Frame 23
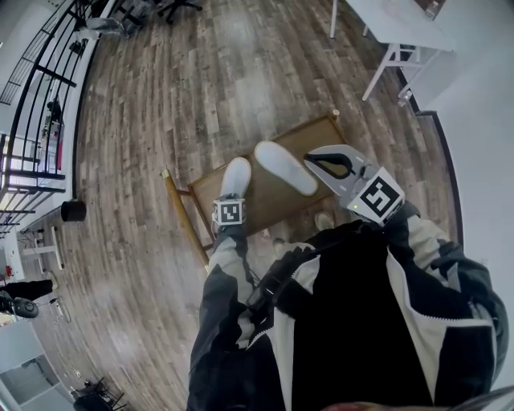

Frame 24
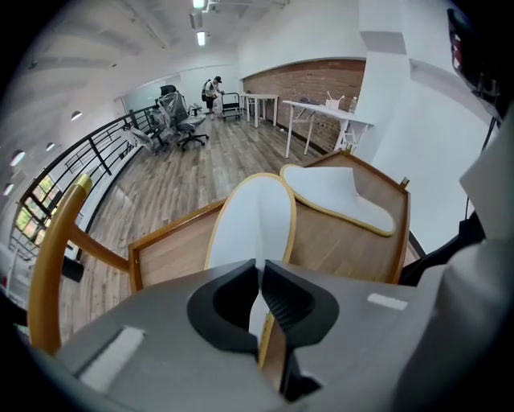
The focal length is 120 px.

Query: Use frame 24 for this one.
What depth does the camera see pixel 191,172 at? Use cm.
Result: 148 centimeters
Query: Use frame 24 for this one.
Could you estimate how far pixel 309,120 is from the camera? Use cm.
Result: 138 centimeters
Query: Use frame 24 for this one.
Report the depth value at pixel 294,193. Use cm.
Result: 22 centimeters
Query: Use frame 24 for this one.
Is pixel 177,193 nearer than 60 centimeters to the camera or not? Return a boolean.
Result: False
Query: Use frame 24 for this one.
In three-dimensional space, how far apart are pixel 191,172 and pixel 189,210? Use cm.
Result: 68 centimeters
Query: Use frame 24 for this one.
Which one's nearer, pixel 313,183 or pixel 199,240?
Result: Pixel 199,240
